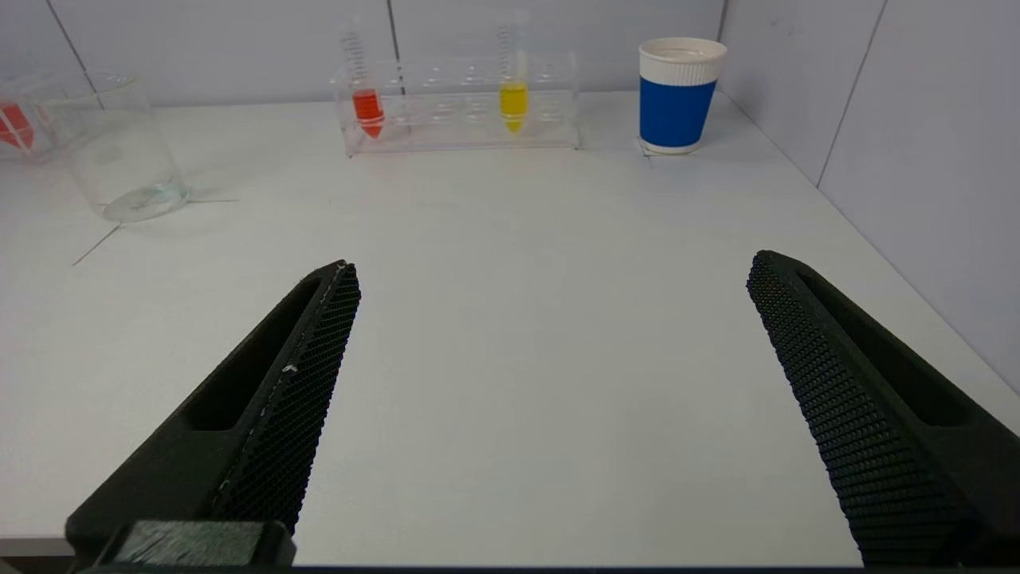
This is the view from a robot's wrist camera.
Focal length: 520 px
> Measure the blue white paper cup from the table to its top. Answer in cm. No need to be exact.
9 centimetres
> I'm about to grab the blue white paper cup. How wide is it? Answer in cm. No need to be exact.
6 centimetres
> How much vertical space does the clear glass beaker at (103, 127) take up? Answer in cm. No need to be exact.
10 centimetres
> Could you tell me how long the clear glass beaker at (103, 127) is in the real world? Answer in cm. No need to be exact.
13 centimetres
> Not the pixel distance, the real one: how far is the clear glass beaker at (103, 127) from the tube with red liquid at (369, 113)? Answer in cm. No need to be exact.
21 centimetres
